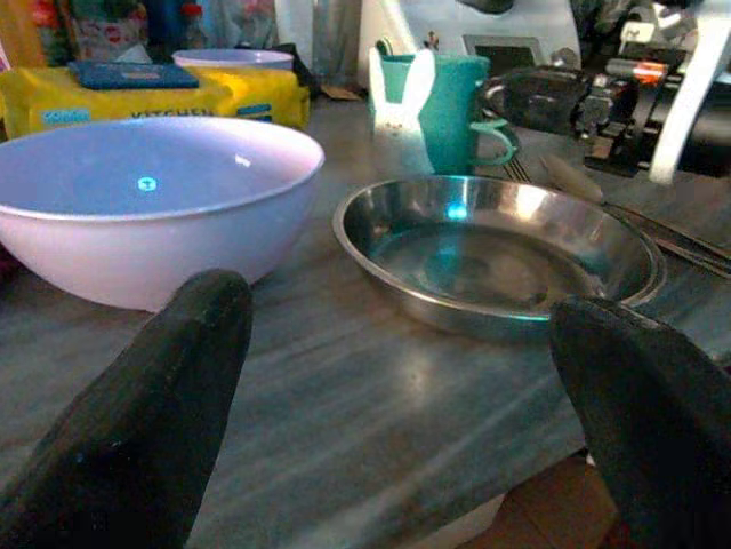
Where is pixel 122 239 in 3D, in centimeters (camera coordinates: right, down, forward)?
(-8.0, -1.1, 15.0)

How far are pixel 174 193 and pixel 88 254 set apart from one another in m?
0.098

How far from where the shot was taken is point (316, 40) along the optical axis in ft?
2.264

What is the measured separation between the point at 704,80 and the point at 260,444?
0.234 meters

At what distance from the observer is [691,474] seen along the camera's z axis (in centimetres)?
6.1

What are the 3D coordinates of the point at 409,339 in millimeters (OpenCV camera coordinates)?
(17, 28, 196)

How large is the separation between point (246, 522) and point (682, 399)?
11.1 cm

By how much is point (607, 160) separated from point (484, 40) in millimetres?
403

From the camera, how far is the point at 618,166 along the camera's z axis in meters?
0.245

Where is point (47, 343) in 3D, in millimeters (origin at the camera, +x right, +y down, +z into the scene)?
(-128, 28, 183)

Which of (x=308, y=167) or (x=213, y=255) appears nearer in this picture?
(x=213, y=255)

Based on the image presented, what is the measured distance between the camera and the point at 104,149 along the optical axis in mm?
235

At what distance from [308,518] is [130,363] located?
0.283ft

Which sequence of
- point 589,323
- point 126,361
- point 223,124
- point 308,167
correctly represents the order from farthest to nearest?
point 223,124, point 308,167, point 589,323, point 126,361

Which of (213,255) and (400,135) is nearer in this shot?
(213,255)

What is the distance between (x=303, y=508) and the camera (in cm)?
13.1

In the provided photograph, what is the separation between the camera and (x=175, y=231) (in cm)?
15.2

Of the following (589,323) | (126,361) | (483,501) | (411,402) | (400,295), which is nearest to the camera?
(126,361)

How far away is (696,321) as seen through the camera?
0.719 feet

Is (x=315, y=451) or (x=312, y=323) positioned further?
(x=312, y=323)

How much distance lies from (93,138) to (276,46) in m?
0.447

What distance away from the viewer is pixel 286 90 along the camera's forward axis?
409 millimetres

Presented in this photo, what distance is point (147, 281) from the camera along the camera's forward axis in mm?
168
